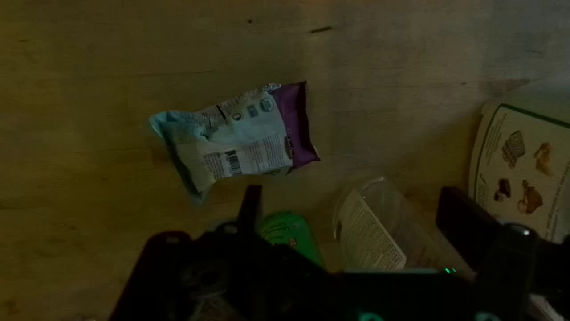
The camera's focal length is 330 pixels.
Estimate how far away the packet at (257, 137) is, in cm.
29.7
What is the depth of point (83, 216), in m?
0.34
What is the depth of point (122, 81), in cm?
29.9
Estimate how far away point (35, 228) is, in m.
0.34
